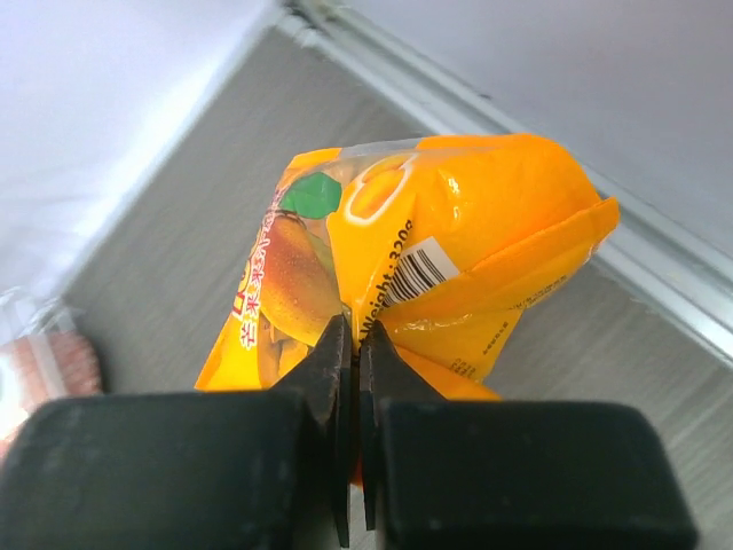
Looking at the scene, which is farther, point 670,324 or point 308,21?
point 308,21

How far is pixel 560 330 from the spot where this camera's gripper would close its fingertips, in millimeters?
142

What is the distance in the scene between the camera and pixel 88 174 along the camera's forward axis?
1.314 feet

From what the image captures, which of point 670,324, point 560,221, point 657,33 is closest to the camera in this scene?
point 560,221

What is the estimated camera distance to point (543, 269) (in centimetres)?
13.2

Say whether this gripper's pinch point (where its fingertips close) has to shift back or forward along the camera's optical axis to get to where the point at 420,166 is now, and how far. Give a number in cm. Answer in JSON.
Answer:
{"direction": "back", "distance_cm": 2.0}

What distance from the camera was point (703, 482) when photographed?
0.663ft

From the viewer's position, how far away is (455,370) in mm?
145

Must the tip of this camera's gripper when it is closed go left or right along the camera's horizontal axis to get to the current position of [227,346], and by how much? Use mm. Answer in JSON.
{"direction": "left", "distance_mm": 52}

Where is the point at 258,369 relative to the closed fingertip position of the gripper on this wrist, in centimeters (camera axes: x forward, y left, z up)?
(0.9, 3.6, -1.6)

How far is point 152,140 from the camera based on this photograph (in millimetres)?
414

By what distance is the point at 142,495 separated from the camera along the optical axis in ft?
0.10

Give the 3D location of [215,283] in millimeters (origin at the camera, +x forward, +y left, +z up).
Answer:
(357, 121, -7)

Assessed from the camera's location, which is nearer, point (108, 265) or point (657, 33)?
point (657, 33)

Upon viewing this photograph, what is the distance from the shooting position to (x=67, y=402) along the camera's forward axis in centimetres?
3.4

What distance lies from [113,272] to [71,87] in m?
0.16

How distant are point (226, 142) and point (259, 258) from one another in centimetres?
26.2

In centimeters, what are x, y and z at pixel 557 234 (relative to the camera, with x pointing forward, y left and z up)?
(12.7, -5.4, 1.1)

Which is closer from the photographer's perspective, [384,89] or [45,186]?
[384,89]

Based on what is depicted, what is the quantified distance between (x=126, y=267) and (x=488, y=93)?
341 mm

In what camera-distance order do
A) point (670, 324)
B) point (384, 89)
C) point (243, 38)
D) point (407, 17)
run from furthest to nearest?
point (243, 38), point (384, 89), point (407, 17), point (670, 324)

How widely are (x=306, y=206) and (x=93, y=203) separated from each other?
1.184ft

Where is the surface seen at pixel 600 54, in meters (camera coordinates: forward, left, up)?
(0.194, -0.102, 0.096)

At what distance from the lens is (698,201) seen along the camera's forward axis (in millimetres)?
208

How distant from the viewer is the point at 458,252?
0.411 ft

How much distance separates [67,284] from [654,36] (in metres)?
0.49

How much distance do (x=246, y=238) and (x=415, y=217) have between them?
10.01 inches
